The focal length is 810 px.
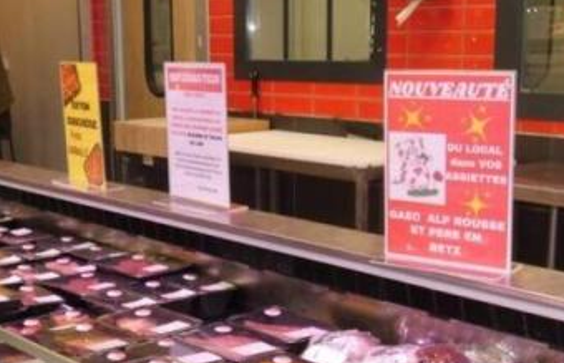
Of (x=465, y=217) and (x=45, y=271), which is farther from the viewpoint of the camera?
(x=45, y=271)

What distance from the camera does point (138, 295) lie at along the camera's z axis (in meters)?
2.03

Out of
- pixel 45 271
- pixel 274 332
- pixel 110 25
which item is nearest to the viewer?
pixel 274 332

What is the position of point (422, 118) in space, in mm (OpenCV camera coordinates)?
(250, -115, 1489)

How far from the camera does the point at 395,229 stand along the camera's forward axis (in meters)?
1.60

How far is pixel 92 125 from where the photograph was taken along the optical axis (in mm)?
2303

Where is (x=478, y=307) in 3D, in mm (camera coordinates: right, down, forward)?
(361, 231, 1572)

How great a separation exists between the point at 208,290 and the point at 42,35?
15.8ft

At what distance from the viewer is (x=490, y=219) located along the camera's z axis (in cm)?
146

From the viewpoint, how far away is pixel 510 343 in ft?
5.12

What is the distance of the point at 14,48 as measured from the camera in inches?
252

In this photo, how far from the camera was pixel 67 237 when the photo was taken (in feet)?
8.41

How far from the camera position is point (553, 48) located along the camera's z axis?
3786 millimetres

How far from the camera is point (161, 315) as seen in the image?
75.4 inches

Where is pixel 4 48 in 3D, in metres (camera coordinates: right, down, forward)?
(-2.26, -1.07, 6.39)

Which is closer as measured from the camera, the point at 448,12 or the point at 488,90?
the point at 488,90

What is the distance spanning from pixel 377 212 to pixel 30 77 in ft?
12.2

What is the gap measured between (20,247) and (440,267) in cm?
145

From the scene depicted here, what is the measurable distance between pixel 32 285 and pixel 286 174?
2.29m

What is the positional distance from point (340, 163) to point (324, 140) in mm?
717

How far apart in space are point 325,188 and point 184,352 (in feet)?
8.26

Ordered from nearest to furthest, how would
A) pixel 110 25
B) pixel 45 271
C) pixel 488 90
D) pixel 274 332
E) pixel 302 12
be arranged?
pixel 488 90 → pixel 274 332 → pixel 45 271 → pixel 302 12 → pixel 110 25
